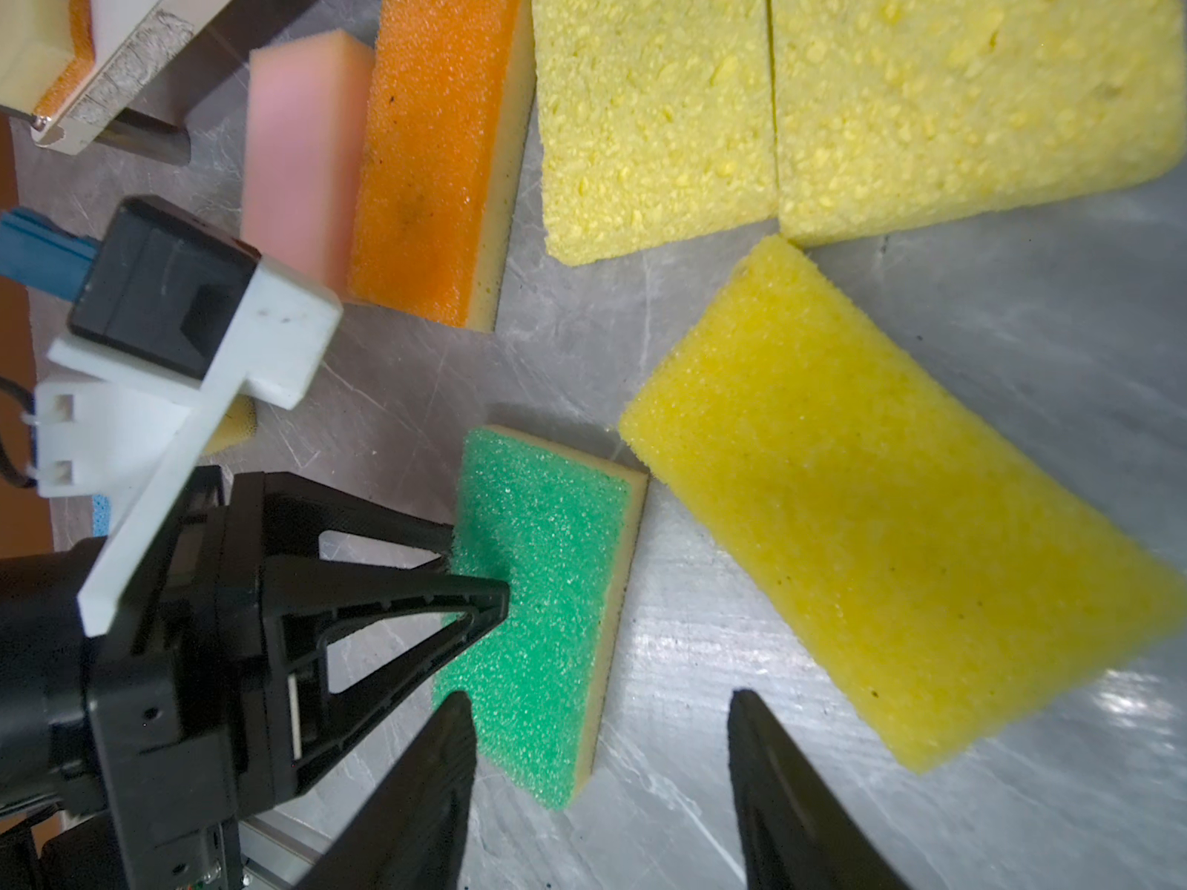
Width-wise, the pale yellow sponge at [951, 582] comes in at 66 mm.
In the comparison between the pale yellow sponge at [951, 582] and the dull yellow sponge at [653, 76], the closer to the camera is the pale yellow sponge.
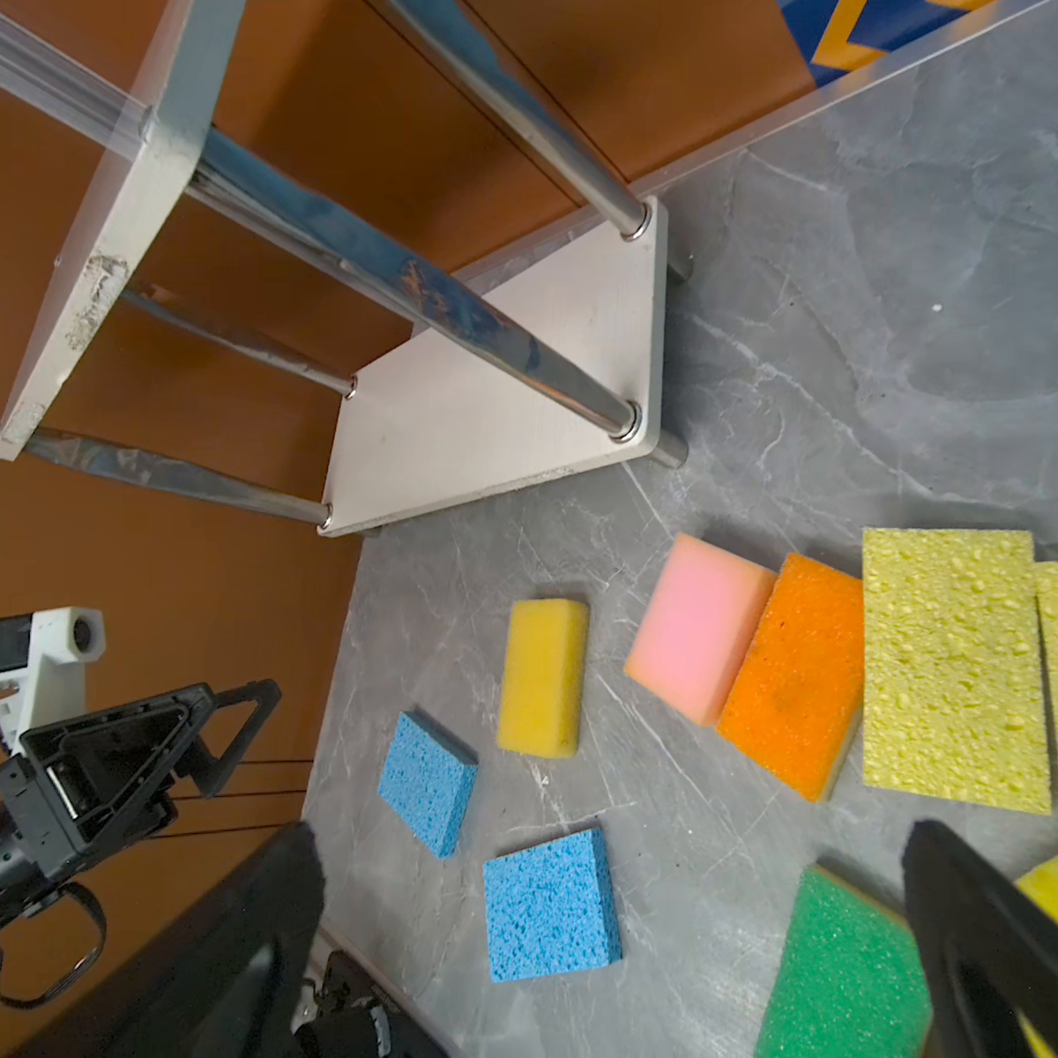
Width-wise, the pink sponge at [714, 589] comes in at 72 mm.
In the comparison between the pink sponge at [714, 589] and the green sponge at [850, 997], the closer to the camera is the green sponge.
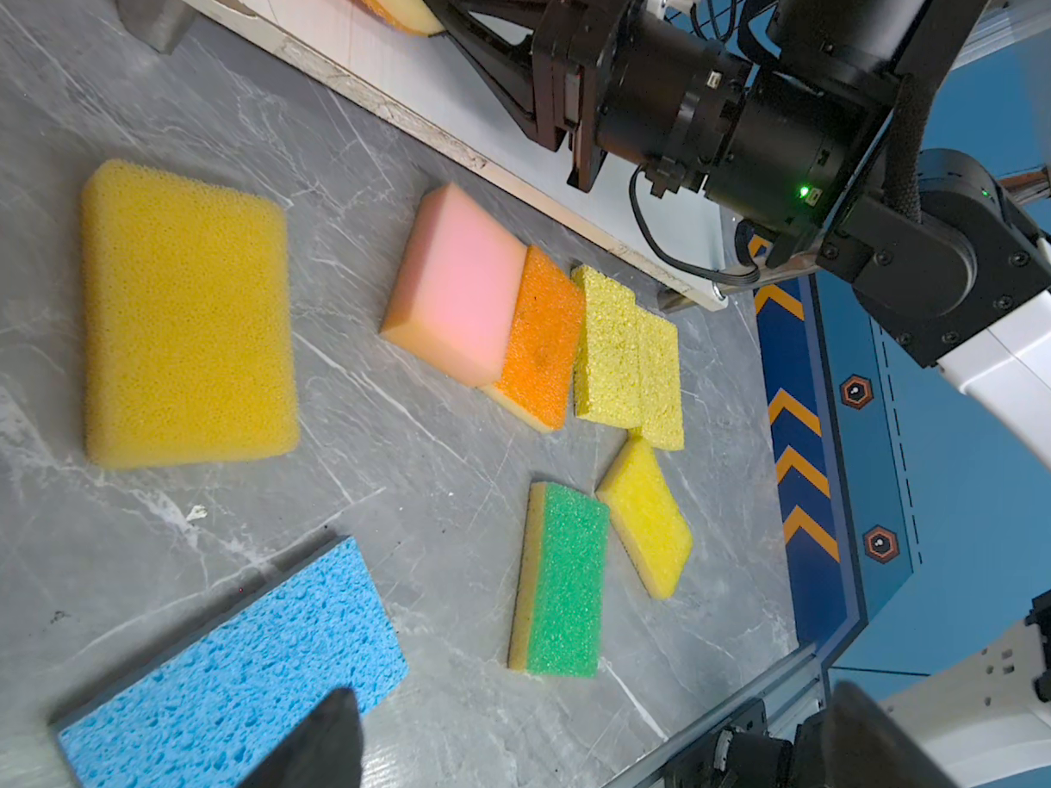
In the comparison between the orange sponge at [533, 388] and the pink sponge at [447, 320], the closer to the camera is the pink sponge.
